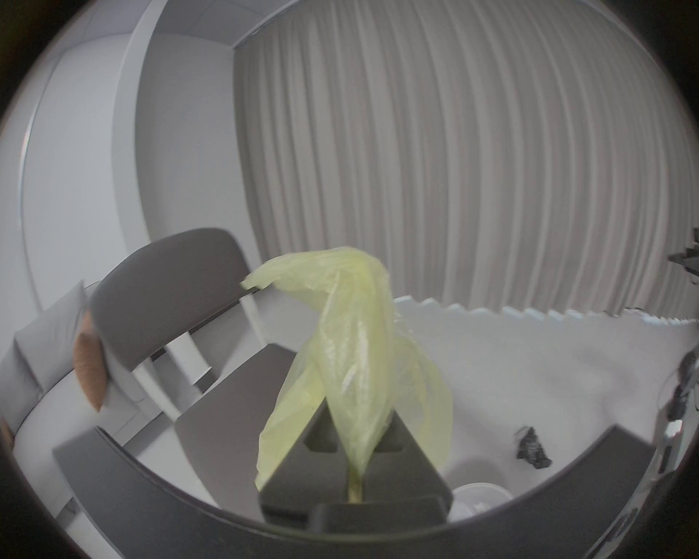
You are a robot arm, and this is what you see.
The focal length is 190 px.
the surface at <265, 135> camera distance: 1.333 metres
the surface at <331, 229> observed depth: 1.466 metres
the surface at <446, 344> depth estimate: 0.989 metres
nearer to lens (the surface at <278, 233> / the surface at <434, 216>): the surface at <434, 216>
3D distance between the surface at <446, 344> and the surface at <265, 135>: 2.145 metres
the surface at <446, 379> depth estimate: 0.779 metres
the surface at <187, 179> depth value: 1.184 metres
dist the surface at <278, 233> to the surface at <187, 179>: 0.986 metres
